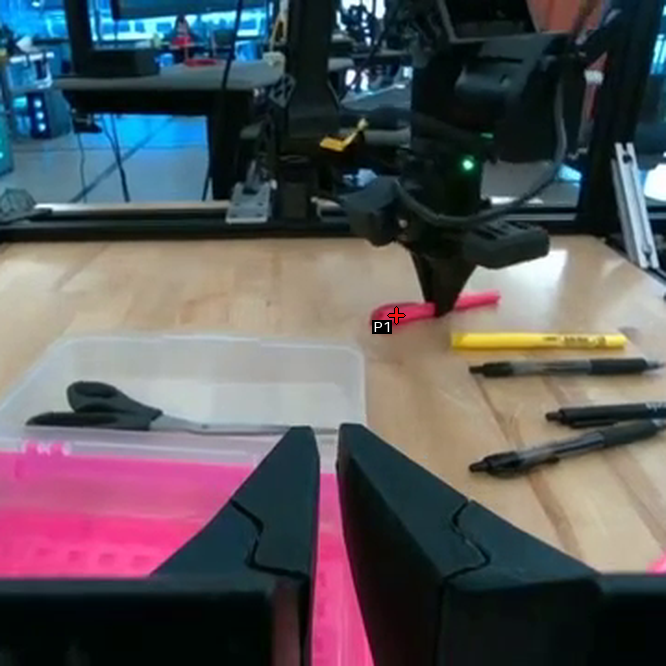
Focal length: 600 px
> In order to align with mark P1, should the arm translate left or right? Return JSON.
{"value": "right"}
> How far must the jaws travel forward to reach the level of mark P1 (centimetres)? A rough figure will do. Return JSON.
{"value_cm": 39}
